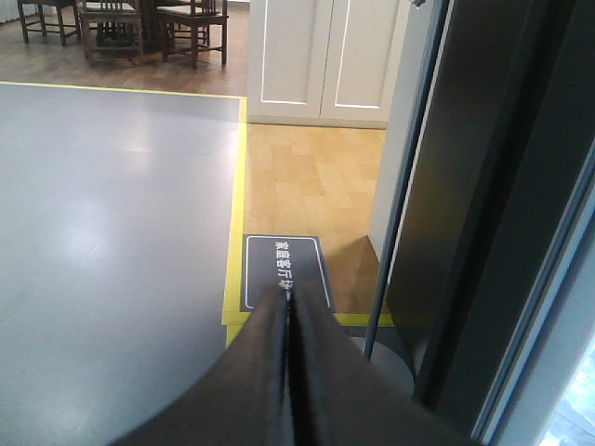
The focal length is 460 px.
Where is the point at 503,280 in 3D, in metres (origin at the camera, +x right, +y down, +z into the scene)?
(0.164, 0.058, 0.348)

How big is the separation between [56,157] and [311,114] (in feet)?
5.203

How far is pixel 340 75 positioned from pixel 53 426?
98.85 inches

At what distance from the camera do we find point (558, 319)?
0.343 metres

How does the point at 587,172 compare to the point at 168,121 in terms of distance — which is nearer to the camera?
the point at 587,172

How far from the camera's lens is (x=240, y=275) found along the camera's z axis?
1.624 metres

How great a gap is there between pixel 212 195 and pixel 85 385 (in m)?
1.077

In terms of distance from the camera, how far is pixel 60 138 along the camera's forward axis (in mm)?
2618

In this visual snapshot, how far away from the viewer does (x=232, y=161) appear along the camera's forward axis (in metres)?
2.492

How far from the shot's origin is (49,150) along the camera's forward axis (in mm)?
2467

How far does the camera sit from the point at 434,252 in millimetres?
1145

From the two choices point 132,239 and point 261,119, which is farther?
point 261,119

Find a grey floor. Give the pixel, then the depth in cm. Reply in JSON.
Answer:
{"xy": [112, 233], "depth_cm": 182.1}

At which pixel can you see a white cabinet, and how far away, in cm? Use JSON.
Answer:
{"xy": [316, 56], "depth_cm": 294.3}

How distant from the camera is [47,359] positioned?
1267 millimetres

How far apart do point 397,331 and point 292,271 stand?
426 millimetres

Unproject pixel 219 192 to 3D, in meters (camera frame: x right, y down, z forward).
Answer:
(-0.314, -0.049, 2.163)

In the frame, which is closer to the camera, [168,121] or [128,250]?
[128,250]

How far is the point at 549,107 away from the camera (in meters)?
0.292
